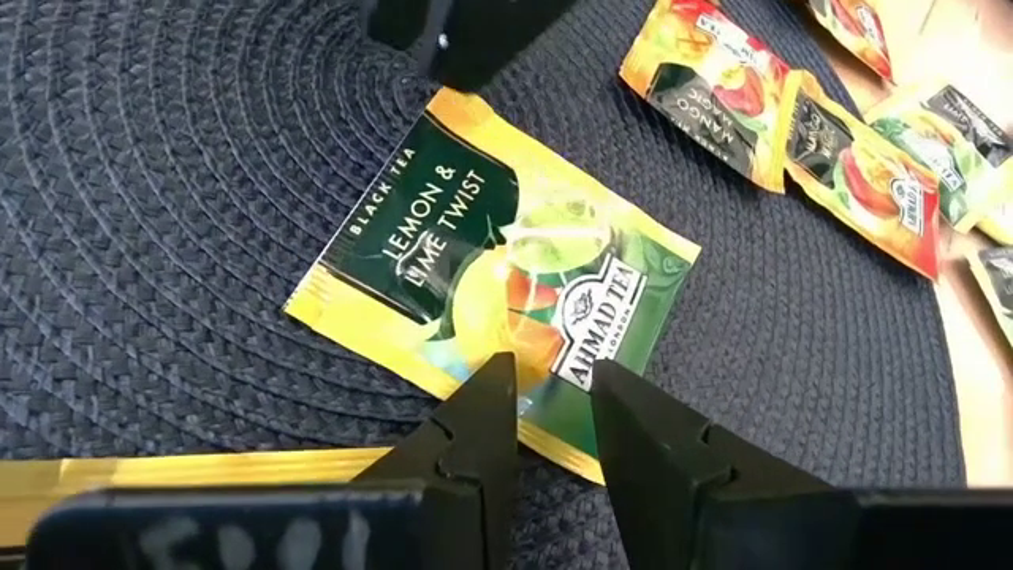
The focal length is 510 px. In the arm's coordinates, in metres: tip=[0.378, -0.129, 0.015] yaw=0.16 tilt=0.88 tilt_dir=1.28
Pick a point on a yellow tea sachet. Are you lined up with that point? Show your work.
Yellow tea sachet: pixel (491, 258)
Going straight down, the gripper lands at: (551, 382)
Gap right in the picture ≈ -0.015 m
Gap up in the picture ≈ 0.026 m
Picture right, in the arm's axes = (cos(yaw), sin(yaw)) = (cos(0.16), sin(0.16)) = (0.987, 0.159)
Picture up, in the arm's axes = (-sin(yaw), cos(yaw)) = (-0.159, 0.987)
Move = gap right * picture right + gap up * picture up = -0.015 * (0.987, 0.159) + 0.026 * (-0.159, 0.987) = (-0.019, 0.023) m
New position = tip + move = (0.378, -0.129) + (-0.019, 0.023) = (0.359, -0.106) m
Distance to move = sqrt((-0.019)^2 + 0.023^2) = 0.030 m
Lined up (within 0.02 m)? 0.030 >= 0.02, so no
